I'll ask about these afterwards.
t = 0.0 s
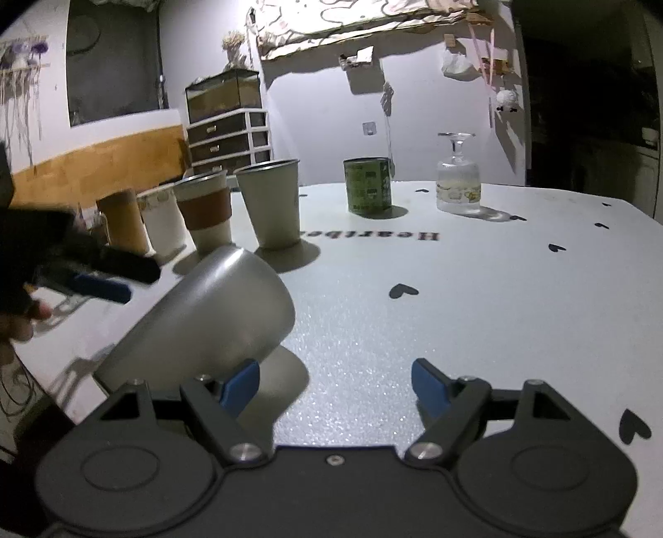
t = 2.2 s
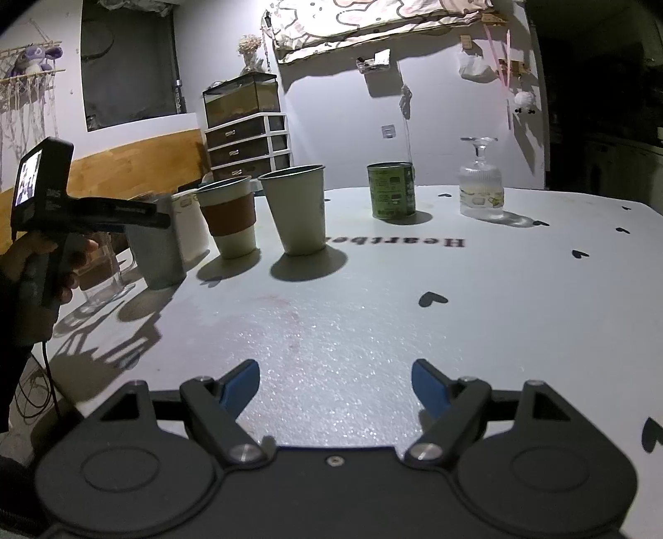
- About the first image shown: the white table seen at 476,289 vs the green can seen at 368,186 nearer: the white table
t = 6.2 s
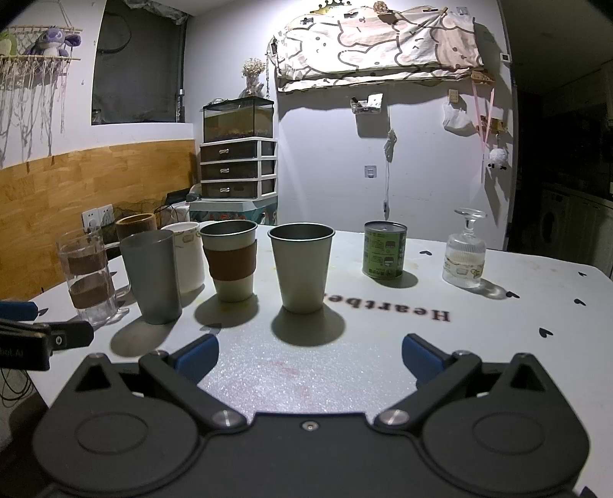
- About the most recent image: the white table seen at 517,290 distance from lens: 40 cm
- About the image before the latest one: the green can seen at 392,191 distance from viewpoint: 44 cm
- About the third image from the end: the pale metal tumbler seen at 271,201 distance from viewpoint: 34 cm
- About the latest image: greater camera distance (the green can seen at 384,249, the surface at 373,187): the surface at 373,187
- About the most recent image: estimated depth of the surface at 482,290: 41 cm
